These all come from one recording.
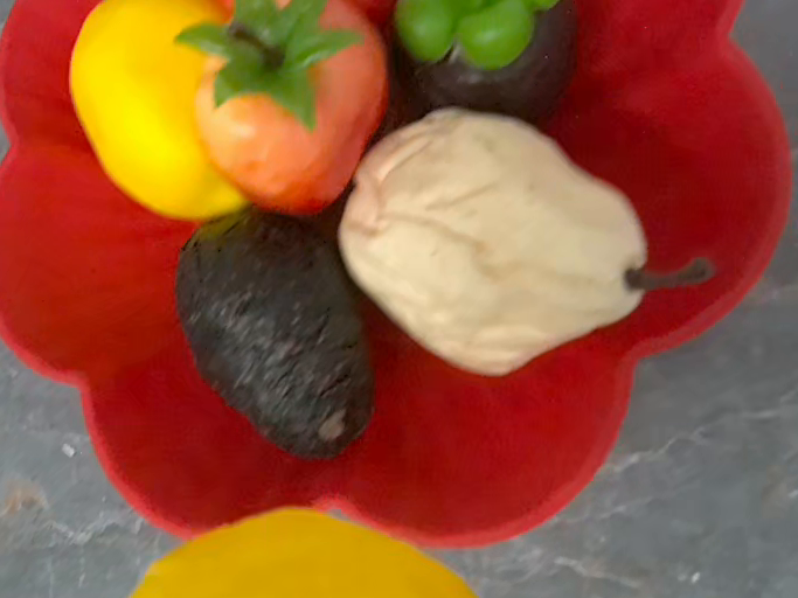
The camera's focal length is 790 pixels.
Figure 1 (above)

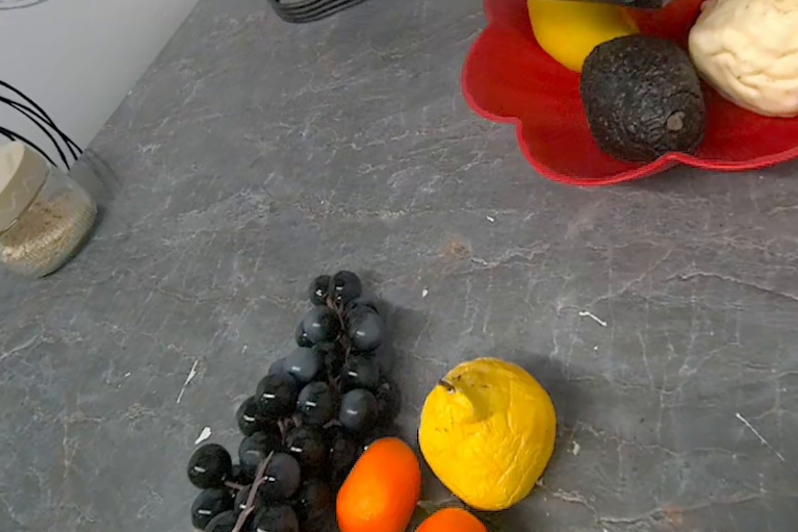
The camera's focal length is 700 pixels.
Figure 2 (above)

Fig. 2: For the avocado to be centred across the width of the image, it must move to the left.
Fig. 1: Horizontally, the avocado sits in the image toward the left.
